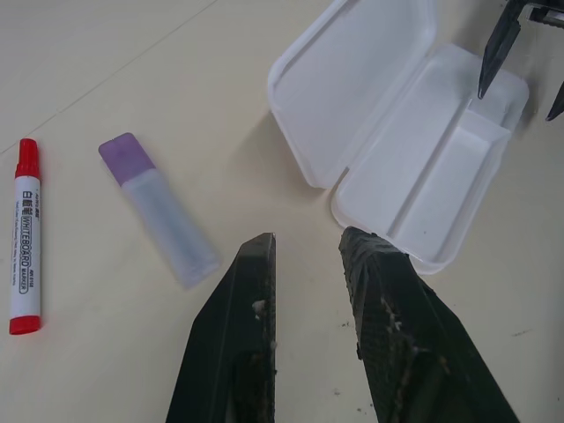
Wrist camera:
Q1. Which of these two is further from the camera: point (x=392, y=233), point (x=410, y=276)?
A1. point (x=392, y=233)

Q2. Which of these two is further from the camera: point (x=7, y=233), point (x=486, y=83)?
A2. point (x=486, y=83)

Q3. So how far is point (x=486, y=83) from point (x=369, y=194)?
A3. 13.0 cm

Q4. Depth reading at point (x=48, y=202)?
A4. 23.0 cm

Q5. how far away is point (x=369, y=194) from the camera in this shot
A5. 24.4 cm

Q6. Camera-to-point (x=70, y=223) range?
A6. 22.5 cm

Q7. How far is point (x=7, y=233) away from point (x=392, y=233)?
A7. 25.0 cm

